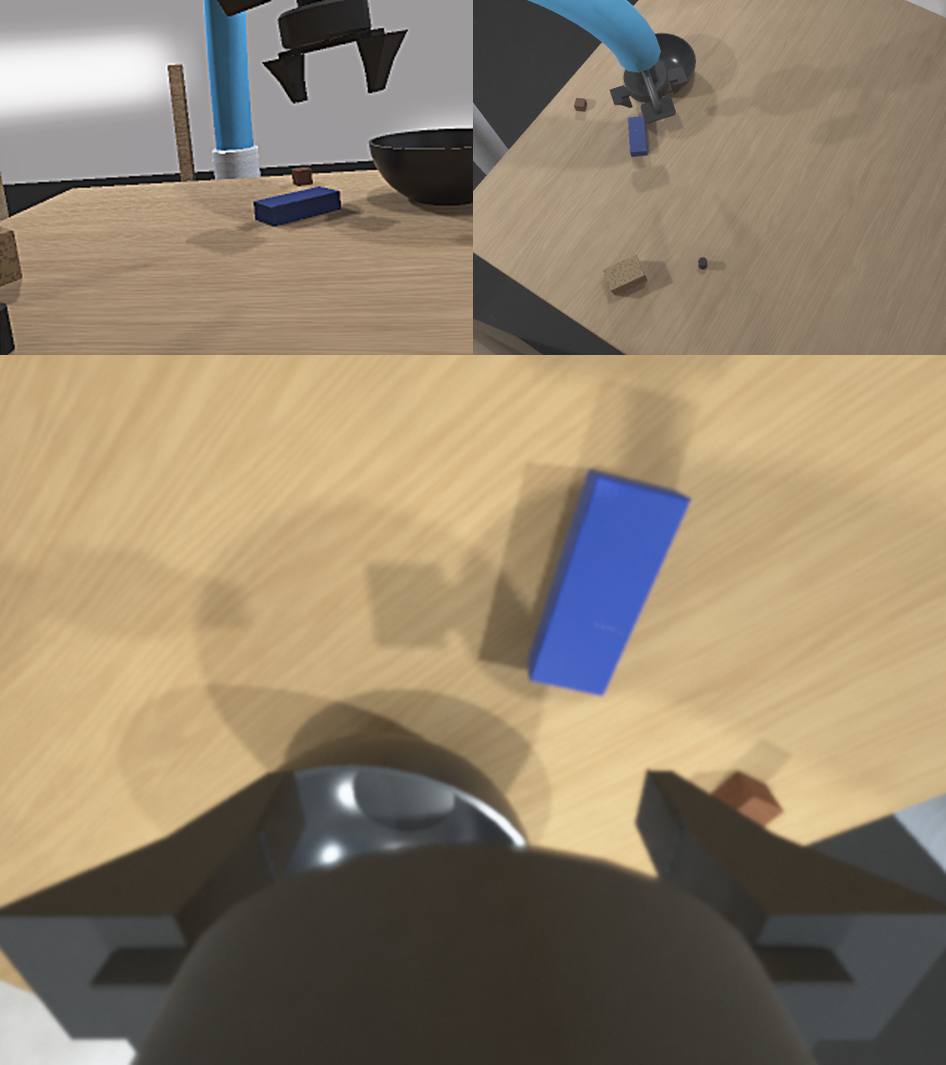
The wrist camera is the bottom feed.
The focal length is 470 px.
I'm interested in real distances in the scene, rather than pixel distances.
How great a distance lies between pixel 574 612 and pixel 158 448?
0.180 m

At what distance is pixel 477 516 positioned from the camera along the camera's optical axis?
194mm

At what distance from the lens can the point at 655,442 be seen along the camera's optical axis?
17.6cm

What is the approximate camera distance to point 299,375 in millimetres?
170

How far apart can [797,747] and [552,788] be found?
13.0 cm

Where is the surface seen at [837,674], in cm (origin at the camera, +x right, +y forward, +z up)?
(17.3, 22.6, 1.7)

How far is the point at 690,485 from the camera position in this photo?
184 millimetres

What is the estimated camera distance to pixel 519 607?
215mm

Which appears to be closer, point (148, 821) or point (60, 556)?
point (60, 556)

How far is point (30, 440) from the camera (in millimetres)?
187

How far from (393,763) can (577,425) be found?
147 millimetres

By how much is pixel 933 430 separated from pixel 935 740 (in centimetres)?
15.5

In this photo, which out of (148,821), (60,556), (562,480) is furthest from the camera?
(148,821)

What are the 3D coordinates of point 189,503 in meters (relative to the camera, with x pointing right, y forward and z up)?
(-0.120, 0.197, 0.087)

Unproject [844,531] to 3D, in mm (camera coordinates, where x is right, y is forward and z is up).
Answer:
(149, 190, 72)

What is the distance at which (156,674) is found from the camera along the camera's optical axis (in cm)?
24.7

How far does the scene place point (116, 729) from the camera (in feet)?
0.887

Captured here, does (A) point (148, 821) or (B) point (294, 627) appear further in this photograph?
(A) point (148, 821)

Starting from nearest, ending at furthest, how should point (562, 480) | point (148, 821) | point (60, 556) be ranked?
point (562, 480)
point (60, 556)
point (148, 821)

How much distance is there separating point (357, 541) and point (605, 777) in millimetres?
181

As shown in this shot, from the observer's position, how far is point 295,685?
24.7 centimetres

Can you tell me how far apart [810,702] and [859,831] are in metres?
1.432
